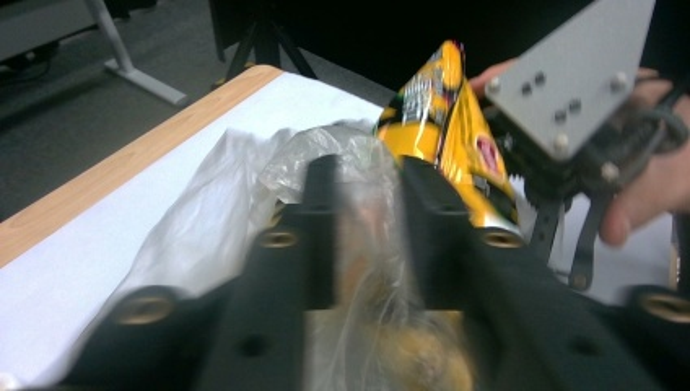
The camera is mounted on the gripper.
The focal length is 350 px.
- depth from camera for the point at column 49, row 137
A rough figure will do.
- roughly 1.4 m
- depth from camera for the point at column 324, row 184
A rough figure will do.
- roughly 0.1 m
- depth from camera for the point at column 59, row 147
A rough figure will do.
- roughly 1.3 m
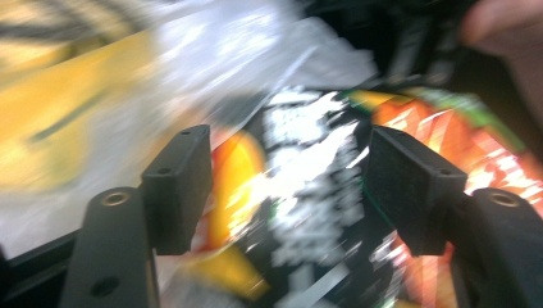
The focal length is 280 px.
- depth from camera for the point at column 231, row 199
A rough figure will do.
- roughly 0.1 m
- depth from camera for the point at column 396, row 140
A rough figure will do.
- roughly 0.1 m
